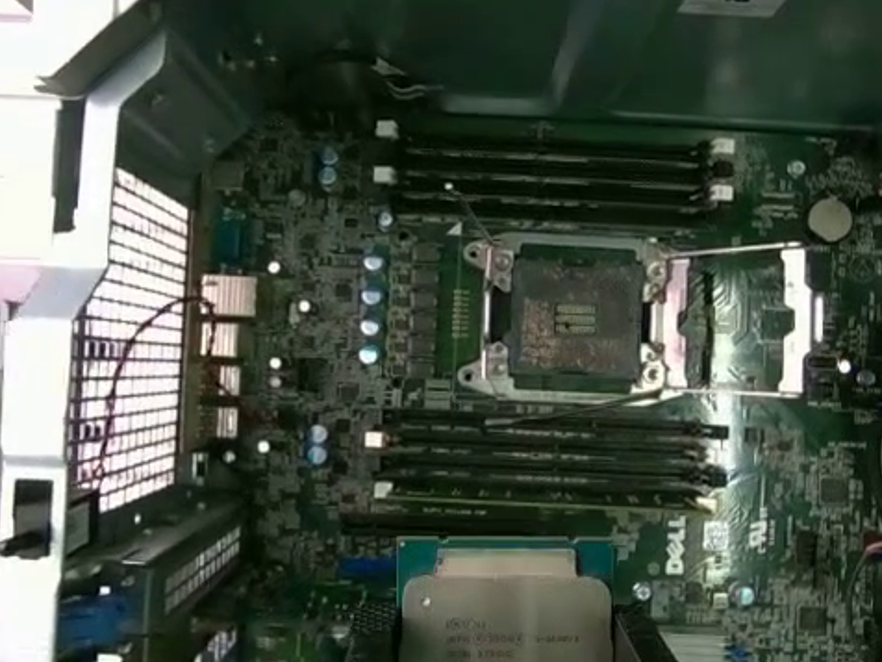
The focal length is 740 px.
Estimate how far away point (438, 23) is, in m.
0.242
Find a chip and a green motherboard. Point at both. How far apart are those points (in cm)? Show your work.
Chip: pixel (577, 306), depth ≈ 33.2 cm
Green motherboard: pixel (527, 327), depth ≈ 33.0 cm
Offset in the image plane ≈ 2.4 cm
Depth offset = 33.2 − 33.0 = 0.2 cm
Distance = √(offset in the image plane² + depth offset²) = √(2.4² + 0.2²) = 2.4 cm
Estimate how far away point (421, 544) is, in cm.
15.1
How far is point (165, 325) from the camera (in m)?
0.277
